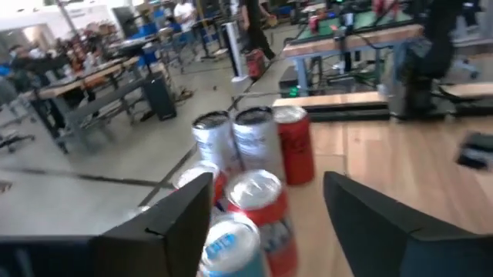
(1) A curtain is raised over the photo from its bottom edge. Which of the blue can at 233,258 or the silver-topped can at 254,125 gets covered first?
Solution: the blue can
(2) If a loop walks image rows from top to bottom, which of the silver-topped can at 254,125 or the red cola can at 256,191 does it hit last?
Solution: the red cola can
(3) Does the black lid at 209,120 fail to be nearer the camera than the blue can at 233,258?
Solution: yes
(4) Reading the image from its top edge downward, does the black lid come before the blue can at 233,258?
Solution: yes
(5) Flicking between left and right images of a stereo camera here, which would appear to jump less: the black lid or the blue can at 233,258?
Solution: the black lid
(6) If you rotated this photo by 180 degrees, would the black lid be the lower of the two, compared with the red cola can at 256,191?
Solution: yes
